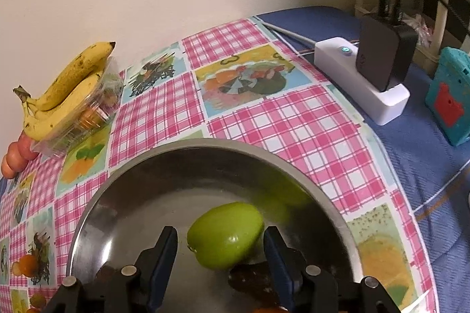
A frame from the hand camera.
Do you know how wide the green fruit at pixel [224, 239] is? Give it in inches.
1.9 inches
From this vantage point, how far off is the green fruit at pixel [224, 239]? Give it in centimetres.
11.2 centimetres
